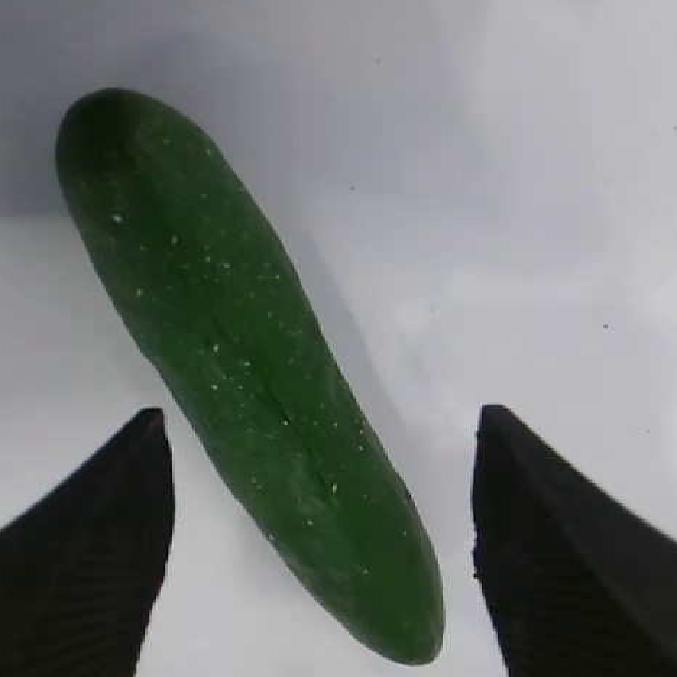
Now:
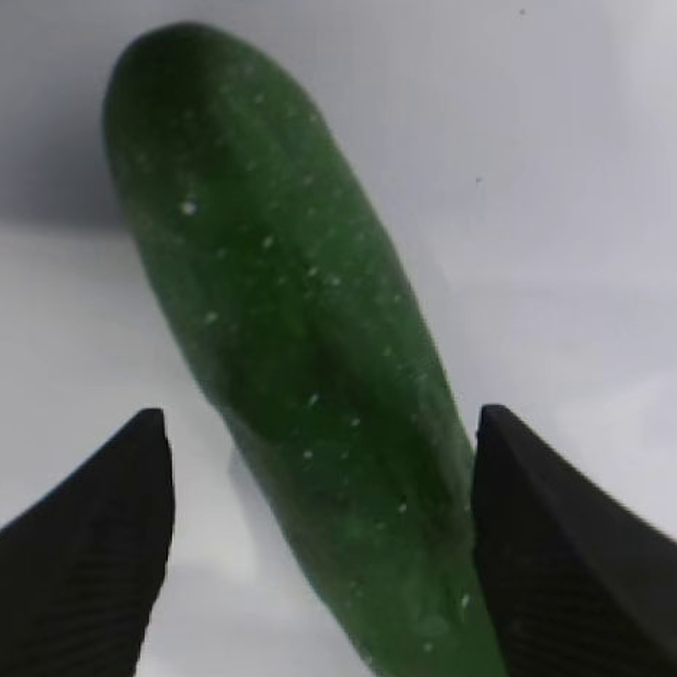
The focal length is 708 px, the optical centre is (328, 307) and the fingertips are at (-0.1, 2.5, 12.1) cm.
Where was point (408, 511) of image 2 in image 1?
[290, 425]
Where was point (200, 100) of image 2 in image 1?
[122, 144]
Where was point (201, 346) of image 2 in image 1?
[134, 314]
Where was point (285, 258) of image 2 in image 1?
[188, 250]
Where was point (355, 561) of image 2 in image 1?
[254, 463]
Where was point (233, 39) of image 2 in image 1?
[146, 100]
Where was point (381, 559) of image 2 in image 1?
[272, 460]
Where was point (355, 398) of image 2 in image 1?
[246, 347]
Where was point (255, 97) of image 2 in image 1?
[162, 140]
